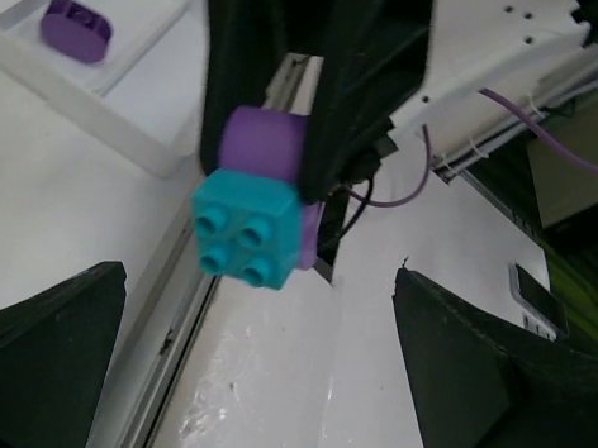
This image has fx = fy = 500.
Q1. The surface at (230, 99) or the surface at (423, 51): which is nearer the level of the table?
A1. The surface at (230, 99)

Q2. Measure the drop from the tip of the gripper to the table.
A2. 26.5 cm

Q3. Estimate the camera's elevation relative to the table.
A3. 37.6 cm

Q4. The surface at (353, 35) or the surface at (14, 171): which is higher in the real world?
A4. The surface at (353, 35)

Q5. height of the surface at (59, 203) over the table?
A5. 0.0 cm

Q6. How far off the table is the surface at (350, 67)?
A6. 31.1 cm

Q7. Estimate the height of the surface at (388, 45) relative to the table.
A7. 31.2 cm

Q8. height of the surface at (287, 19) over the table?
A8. 28.1 cm

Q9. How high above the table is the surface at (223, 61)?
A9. 28.1 cm

